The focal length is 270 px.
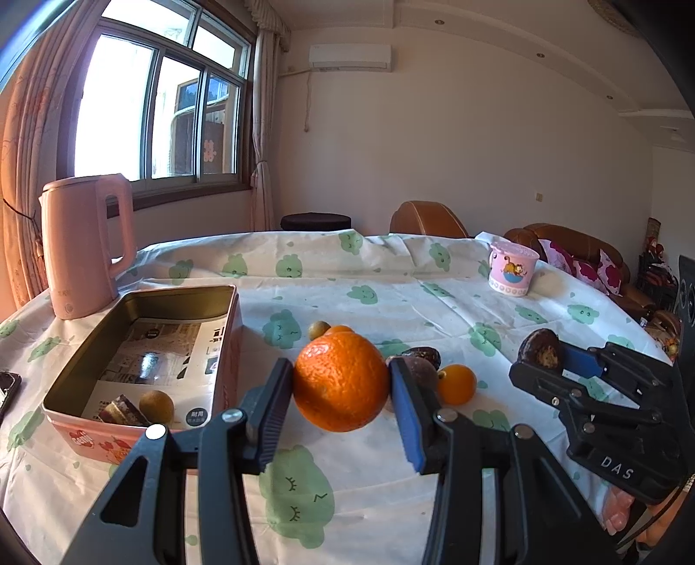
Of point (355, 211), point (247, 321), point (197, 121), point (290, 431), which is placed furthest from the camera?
point (355, 211)

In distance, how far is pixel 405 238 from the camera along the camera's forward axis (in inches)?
20.03

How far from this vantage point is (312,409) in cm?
10.6

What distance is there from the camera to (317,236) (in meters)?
0.470

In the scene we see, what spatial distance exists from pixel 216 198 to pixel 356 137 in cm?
140.8

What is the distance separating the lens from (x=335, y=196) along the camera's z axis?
2.451 metres

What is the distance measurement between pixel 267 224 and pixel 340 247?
6.717ft

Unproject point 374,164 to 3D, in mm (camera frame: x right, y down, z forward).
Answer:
(324, -1253, 2280)

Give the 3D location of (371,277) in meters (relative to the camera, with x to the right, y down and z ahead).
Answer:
(0.054, -0.035, 0.450)

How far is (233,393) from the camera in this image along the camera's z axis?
0.609 feet

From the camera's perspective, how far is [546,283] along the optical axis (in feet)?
1.361

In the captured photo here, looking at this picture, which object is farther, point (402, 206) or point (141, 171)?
point (402, 206)

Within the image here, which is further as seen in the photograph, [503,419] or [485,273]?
[485,273]

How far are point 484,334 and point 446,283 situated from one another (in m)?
0.177

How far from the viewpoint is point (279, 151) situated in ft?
7.572

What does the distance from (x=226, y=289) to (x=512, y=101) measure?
313.5 cm

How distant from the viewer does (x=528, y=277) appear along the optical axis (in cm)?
40.2

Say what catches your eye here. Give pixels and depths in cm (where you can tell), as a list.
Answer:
- pink kettle [84, 244]
- dark phone [7, 391]
- open pink tin [191, 300]: 27.6 cm
- pink cartoon cup [513, 273]: 40.3 cm
- small brown fruit [156, 406]: 14.5 cm
